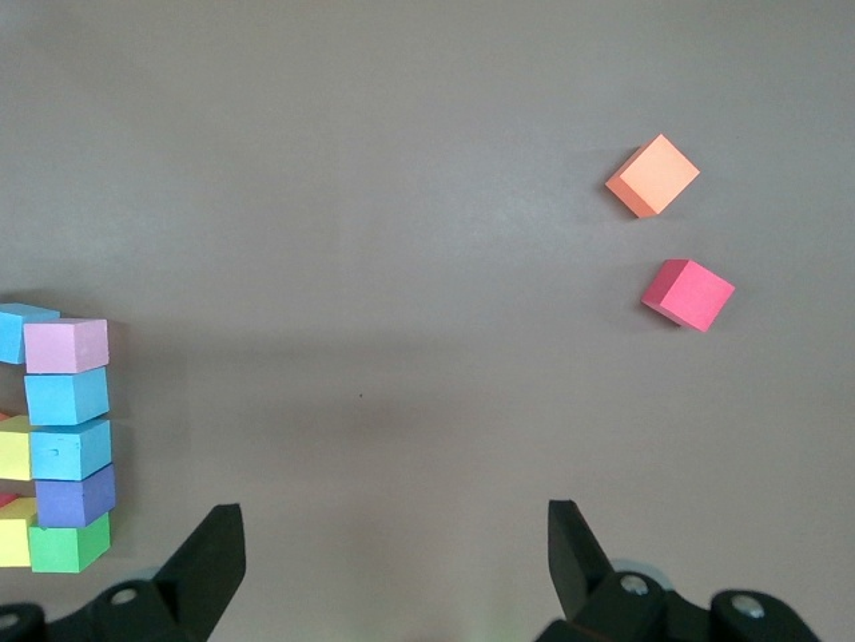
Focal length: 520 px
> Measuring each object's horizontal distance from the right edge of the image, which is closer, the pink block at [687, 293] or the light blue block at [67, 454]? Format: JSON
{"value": "the pink block"}
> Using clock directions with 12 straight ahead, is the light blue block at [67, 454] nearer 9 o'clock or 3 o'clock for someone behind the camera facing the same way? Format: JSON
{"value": "9 o'clock"}
